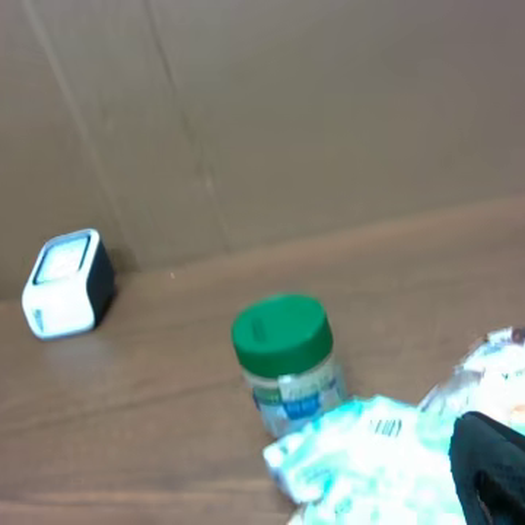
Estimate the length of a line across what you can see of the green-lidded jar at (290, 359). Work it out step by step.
Real size ≈ 5.9 cm
Edges: (245, 377), (331, 345)
Size in pixels = sqrt((331 - 245)^2 + (377 - 345)^2) = 92 px
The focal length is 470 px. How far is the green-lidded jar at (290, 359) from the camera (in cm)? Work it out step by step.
Depth = focal length * real size / size in pixels = 470 * 5.9 / 92 = 30.1 cm
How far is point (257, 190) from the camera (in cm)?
60.2
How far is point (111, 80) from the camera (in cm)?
57.5
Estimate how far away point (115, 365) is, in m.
0.483
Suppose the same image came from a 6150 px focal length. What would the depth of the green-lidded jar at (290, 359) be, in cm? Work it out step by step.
Depth = focal length * real size / size in pixels = 6150 * 5.9 / 92 = 394.4 cm
